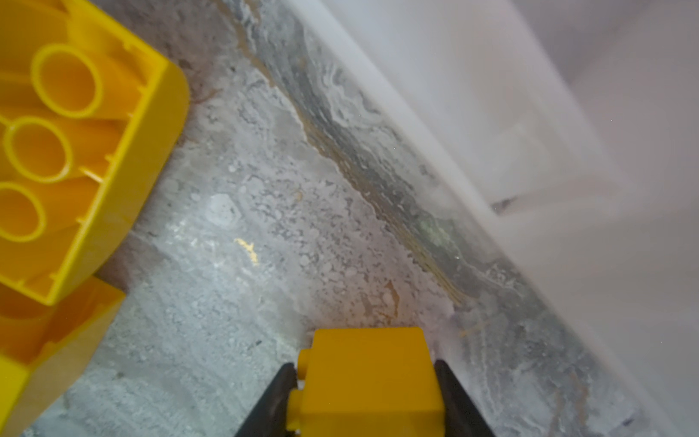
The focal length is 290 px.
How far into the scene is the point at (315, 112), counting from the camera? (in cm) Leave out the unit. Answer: 8.5
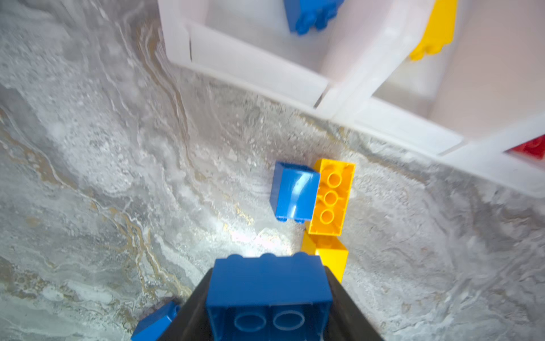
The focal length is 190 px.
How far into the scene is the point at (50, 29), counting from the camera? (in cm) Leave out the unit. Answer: 13.6
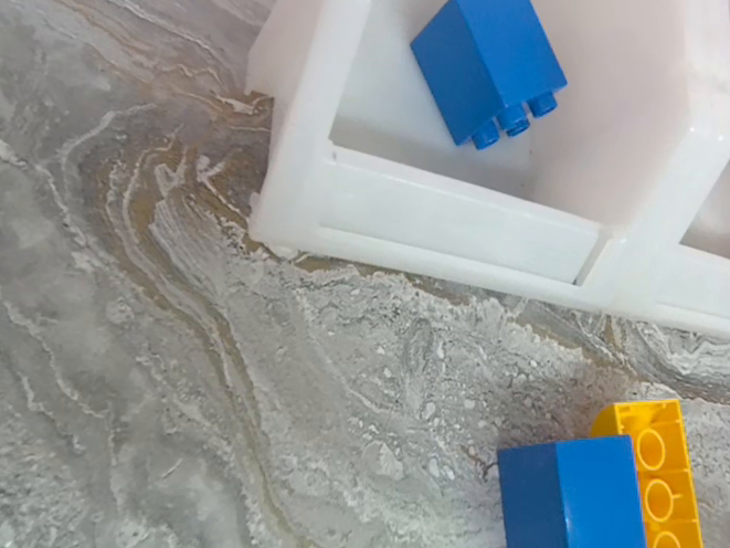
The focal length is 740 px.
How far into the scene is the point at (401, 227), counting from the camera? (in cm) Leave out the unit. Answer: 20.6
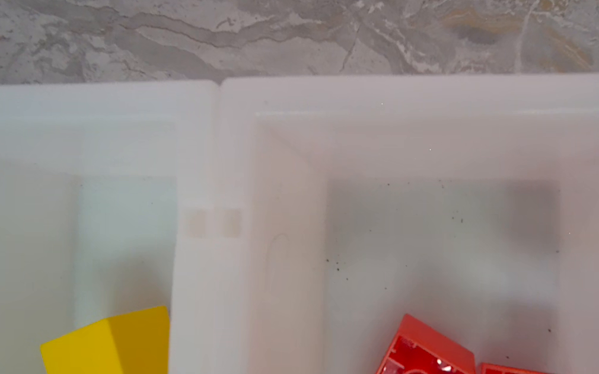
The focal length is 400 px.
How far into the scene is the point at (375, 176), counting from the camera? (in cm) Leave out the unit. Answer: 17.1
